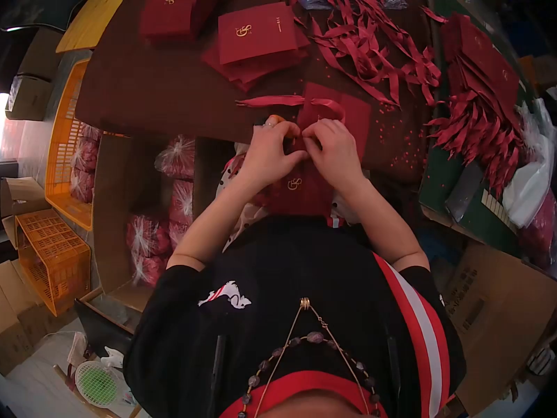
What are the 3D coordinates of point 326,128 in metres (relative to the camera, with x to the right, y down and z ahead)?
(0.076, -0.125, 0.310)

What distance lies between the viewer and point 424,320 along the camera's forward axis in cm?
16.6

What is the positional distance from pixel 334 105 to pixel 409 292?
12.63 inches

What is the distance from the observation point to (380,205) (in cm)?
32.3

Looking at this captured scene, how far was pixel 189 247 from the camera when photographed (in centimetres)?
33.9

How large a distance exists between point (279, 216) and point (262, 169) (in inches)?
6.66

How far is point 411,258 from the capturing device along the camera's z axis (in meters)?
0.314

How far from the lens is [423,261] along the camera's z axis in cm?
30.9

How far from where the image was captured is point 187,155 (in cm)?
60.9

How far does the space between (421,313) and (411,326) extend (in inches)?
0.76

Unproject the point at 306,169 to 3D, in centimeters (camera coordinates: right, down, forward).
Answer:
(6.1, -8.5, 45.4)

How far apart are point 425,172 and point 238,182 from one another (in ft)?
1.256

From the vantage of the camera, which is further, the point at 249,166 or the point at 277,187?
the point at 277,187

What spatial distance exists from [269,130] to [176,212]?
1.611 feet

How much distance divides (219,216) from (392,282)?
0.265m

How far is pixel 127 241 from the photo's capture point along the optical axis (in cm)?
69.6

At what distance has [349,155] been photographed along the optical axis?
302mm

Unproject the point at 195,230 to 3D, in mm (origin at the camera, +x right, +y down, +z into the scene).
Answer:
(-138, 36, 336)

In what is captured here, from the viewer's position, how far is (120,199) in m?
0.683
